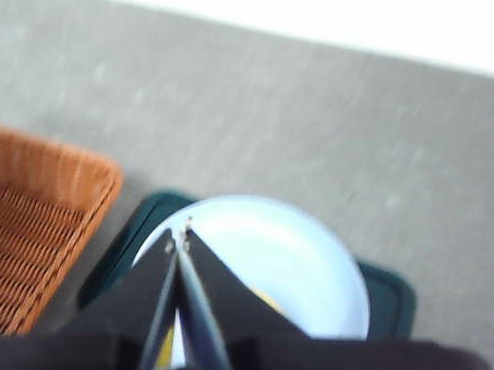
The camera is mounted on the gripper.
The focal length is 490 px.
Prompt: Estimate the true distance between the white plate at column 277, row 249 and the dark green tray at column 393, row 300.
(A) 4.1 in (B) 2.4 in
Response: (A) 4.1 in

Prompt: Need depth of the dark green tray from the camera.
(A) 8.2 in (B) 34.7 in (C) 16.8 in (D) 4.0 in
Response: (C) 16.8 in

